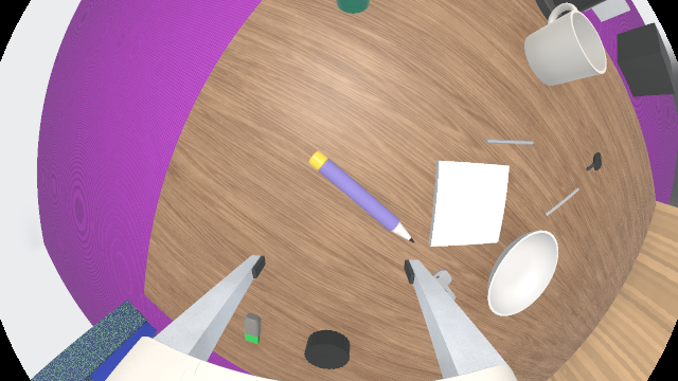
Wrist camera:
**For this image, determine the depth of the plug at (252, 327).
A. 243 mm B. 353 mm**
A

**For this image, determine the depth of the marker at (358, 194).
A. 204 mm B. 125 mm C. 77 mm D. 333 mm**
A

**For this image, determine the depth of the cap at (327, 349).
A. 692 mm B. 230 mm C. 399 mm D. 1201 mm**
B

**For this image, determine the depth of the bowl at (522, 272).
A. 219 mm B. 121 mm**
A

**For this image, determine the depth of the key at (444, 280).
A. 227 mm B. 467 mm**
A

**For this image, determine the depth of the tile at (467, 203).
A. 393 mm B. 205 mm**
B

